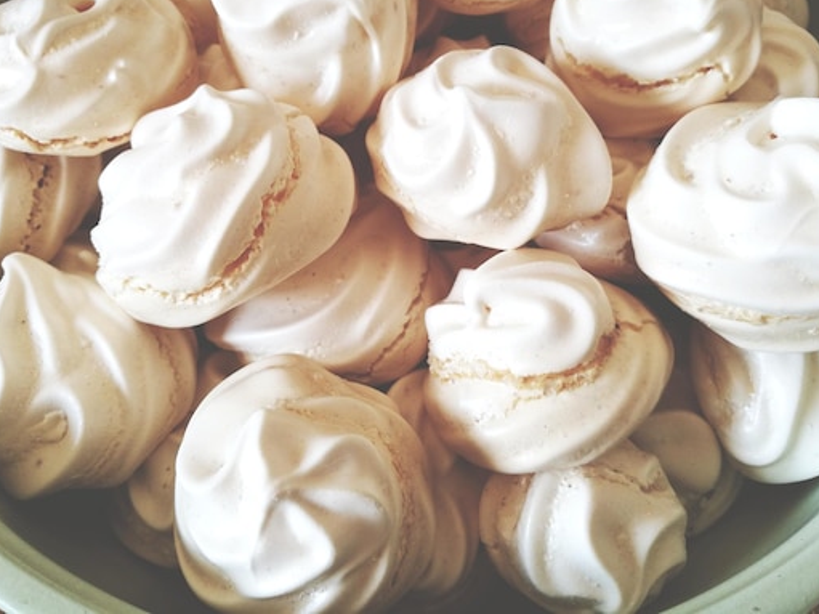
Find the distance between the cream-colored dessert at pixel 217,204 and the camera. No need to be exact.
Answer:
Around 25 centimetres.
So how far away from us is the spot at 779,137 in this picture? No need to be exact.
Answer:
I'd say 26 centimetres.
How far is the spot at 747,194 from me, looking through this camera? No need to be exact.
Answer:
25 centimetres from the camera.
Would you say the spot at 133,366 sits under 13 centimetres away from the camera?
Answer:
nope
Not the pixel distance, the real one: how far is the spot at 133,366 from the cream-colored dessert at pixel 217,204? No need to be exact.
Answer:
They're about 4 centimetres apart.
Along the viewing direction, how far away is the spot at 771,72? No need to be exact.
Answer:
Somewhere near 29 centimetres.
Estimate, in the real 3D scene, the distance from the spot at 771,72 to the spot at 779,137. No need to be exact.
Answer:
4 centimetres
